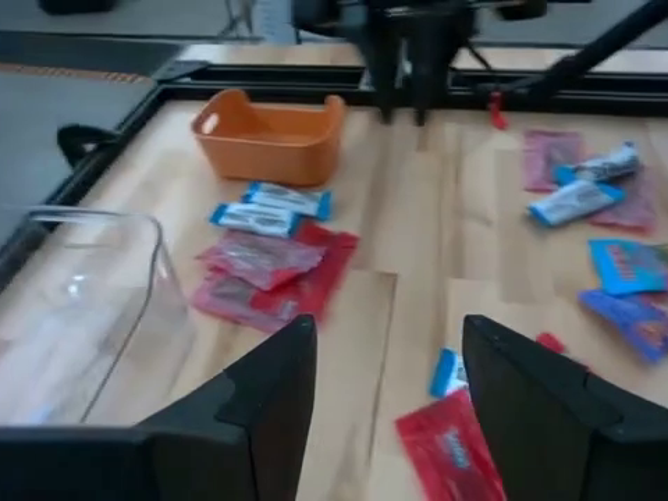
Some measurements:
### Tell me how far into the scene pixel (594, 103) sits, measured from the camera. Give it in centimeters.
Roughly 53.2 centimeters.

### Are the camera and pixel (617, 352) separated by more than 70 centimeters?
No.

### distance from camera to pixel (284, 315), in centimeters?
Roughly 37.0 centimeters.

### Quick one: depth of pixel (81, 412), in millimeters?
Roughly 335 millimeters.

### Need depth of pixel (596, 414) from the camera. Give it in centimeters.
Roughly 6.0 centimeters.

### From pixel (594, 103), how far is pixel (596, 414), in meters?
Roughly 0.585 meters.

